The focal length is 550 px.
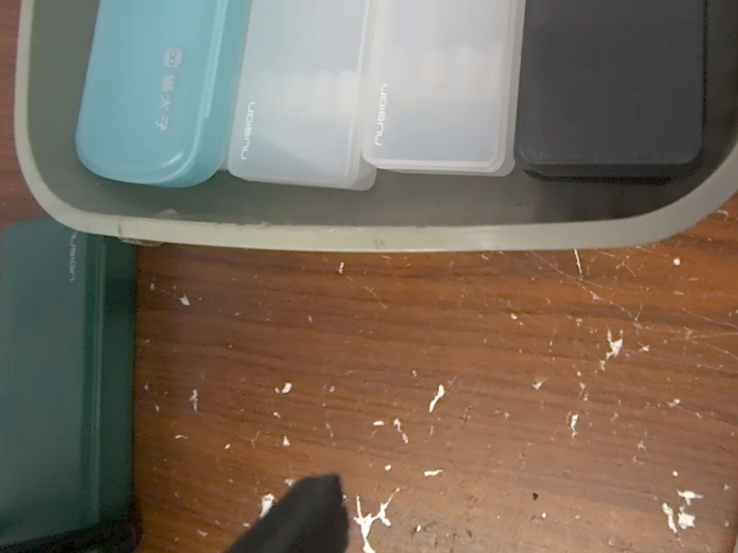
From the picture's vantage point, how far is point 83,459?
0.348 m

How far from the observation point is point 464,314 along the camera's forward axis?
0.266 meters

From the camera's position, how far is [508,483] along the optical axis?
254 mm

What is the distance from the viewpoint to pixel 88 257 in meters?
0.352

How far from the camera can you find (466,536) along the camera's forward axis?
10.39 inches

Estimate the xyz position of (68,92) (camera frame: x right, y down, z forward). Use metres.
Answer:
(-0.148, -0.091, 0.330)

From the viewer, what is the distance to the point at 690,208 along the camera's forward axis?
159 millimetres

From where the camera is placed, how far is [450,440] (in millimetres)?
269

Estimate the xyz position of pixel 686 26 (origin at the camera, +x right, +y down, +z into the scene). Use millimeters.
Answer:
(113, -84, 170)

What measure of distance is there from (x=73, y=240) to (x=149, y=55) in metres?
0.109

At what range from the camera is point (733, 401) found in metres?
0.204

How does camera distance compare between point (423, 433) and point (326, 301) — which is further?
point (326, 301)

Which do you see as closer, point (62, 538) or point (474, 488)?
point (474, 488)

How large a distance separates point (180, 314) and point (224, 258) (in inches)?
1.53

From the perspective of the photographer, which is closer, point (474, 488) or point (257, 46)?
point (474, 488)

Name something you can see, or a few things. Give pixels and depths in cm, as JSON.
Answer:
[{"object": "grey-beige storage box", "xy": [409, 236], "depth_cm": 20.7}]

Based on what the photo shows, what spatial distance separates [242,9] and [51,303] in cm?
18.2

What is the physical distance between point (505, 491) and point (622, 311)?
92mm
